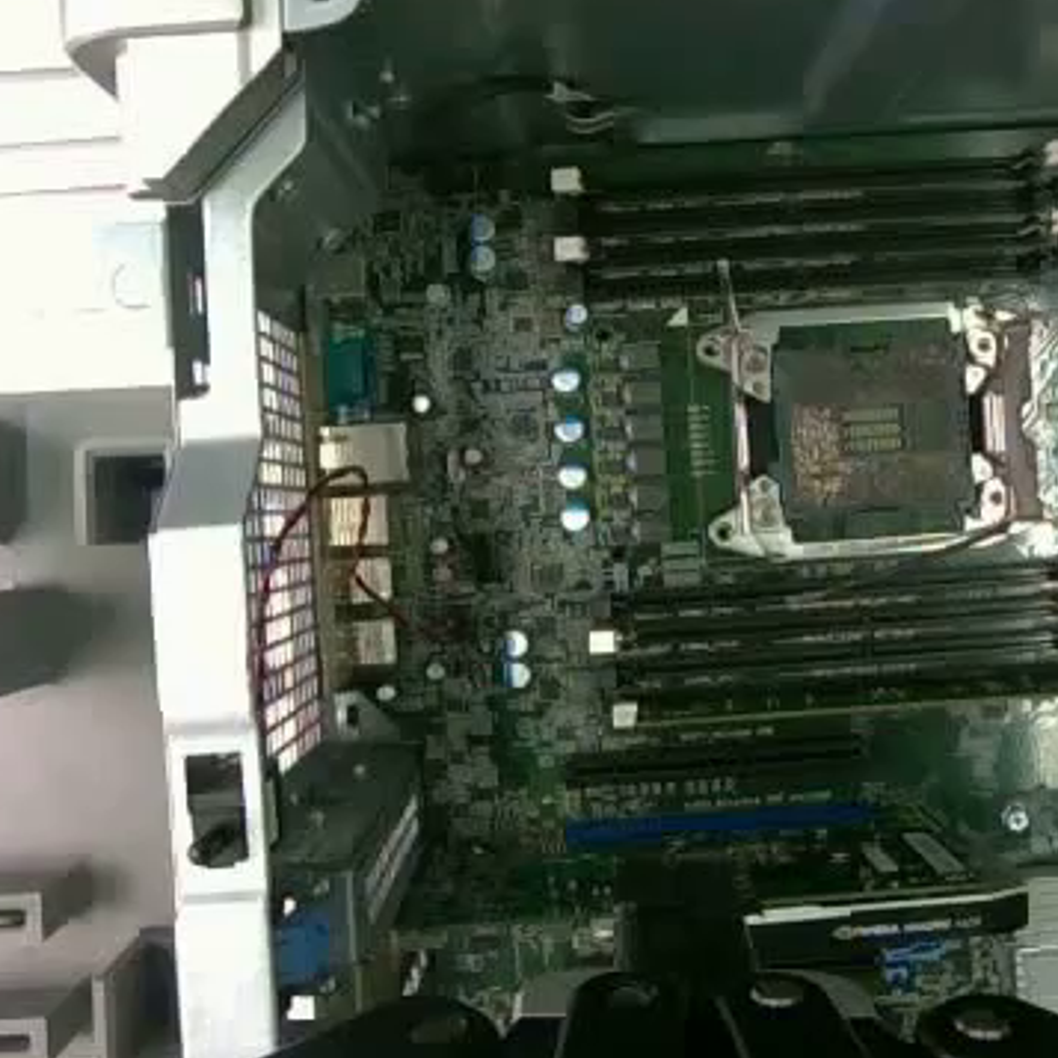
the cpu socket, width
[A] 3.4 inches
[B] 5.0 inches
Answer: [A] 3.4 inches
